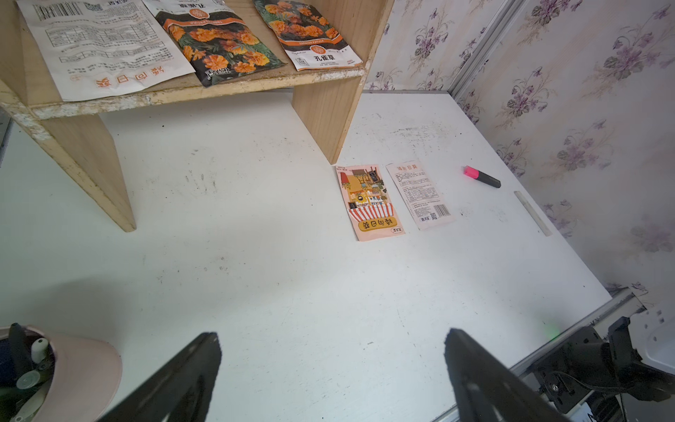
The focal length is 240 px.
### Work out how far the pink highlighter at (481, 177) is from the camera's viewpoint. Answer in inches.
25.1 inches.

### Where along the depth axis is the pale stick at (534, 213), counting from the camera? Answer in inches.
24.8 inches.

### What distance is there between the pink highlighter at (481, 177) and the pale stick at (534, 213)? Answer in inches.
6.4 inches.

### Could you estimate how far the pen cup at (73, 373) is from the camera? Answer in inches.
8.2 inches.

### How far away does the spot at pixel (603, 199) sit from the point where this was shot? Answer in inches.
23.9 inches.

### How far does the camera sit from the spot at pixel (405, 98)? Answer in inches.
30.1 inches.

